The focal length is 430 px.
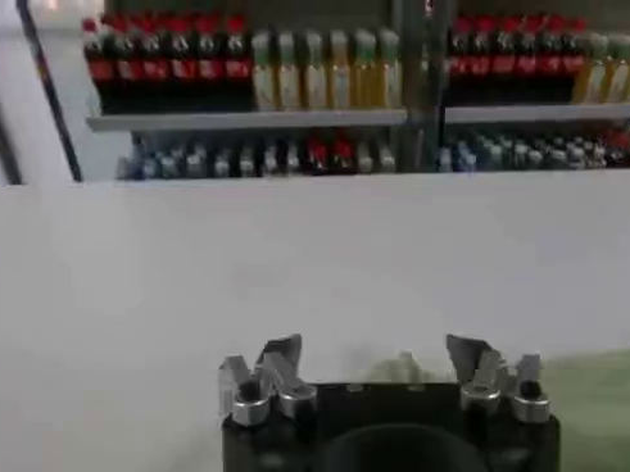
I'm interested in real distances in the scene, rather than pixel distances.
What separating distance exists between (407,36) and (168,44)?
64.3 cm

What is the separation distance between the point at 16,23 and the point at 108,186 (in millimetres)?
1561

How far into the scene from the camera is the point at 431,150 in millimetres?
1193

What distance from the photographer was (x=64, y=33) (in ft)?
5.200

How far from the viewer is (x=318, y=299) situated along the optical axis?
0.339 metres

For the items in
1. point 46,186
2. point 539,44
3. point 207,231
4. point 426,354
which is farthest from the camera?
point 539,44

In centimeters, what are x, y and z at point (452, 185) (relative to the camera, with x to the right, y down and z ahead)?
(18.1, -6.6, 54.3)

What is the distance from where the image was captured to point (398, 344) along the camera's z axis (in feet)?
0.953

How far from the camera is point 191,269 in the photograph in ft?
1.260

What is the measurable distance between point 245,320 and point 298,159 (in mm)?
1039

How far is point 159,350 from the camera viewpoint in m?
0.297

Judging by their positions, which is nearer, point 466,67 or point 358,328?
point 358,328

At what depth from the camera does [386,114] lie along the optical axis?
47.77 inches

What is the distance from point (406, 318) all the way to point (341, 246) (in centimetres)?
11.8

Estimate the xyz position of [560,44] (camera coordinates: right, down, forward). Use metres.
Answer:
(0.715, -0.560, 1.177)

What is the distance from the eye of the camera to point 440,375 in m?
0.264

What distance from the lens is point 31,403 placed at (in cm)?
26.3

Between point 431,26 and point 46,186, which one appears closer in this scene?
point 46,186

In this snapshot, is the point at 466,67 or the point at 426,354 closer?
the point at 426,354

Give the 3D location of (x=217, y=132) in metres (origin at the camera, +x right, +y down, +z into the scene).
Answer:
(-0.324, -0.348, 1.464)

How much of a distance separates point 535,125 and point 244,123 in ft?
3.416

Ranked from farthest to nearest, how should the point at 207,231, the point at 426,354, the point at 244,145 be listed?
1. the point at 244,145
2. the point at 207,231
3. the point at 426,354

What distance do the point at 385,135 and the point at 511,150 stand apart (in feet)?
1.343
